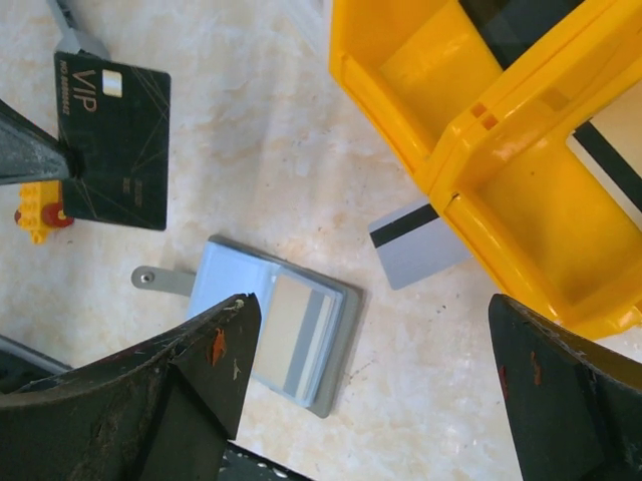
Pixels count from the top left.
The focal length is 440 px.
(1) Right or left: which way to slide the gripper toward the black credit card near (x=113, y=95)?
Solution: Pretty sure it's left.
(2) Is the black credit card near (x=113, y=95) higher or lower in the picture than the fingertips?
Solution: In the picture, the black credit card near (x=113, y=95) appears higher than the fingertips.
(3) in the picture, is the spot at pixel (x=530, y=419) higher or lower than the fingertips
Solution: In the picture, the spot at pixel (x=530, y=419) appears lower than the fingertips.
